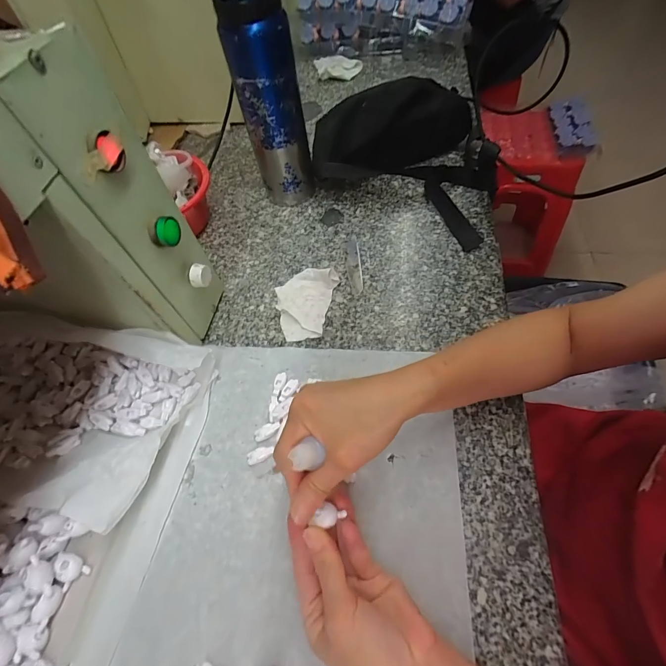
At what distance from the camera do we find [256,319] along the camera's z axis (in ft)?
1.457

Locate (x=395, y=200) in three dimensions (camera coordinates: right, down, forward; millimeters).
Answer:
(97, -205, 537)

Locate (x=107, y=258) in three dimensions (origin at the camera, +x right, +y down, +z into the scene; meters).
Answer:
(-0.181, -0.060, 0.279)

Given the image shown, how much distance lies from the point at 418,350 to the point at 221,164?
50.5 centimetres

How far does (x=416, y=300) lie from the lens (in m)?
0.435

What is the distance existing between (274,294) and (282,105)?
23.6 centimetres

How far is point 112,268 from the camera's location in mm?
287

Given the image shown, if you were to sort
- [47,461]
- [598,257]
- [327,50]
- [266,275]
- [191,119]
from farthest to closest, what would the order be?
[598,257] > [327,50] > [191,119] > [266,275] > [47,461]

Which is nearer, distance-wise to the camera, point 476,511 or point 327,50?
point 476,511

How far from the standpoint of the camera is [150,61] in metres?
0.638

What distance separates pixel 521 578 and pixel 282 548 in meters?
0.200

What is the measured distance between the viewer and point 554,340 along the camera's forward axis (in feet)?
1.031

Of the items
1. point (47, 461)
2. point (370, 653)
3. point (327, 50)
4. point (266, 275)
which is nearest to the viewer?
point (370, 653)

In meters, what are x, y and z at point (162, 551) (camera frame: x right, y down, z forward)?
(-0.153, 0.195, 0.310)

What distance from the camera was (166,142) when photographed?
0.712 meters

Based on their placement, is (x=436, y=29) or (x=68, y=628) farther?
(x=436, y=29)

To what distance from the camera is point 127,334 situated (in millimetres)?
365

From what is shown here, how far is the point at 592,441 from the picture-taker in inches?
15.60

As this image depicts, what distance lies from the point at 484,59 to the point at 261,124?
3.116 ft

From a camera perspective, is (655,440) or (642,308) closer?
(642,308)

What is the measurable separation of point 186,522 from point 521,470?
316 millimetres

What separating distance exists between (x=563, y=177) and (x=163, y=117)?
101.3 centimetres

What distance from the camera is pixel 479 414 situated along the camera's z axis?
1.160 feet
